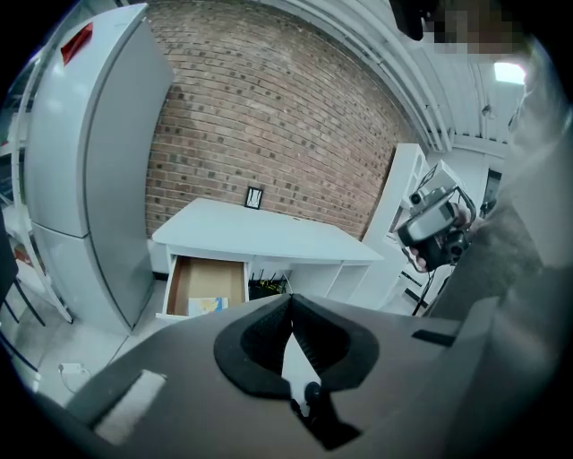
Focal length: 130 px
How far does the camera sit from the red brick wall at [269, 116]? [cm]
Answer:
77.3 centimeters, roughly.
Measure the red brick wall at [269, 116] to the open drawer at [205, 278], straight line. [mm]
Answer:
Around 1052 millimeters.
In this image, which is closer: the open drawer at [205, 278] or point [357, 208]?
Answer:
The open drawer at [205, 278] is nearer.
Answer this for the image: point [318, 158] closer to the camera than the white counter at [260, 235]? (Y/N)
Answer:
N.
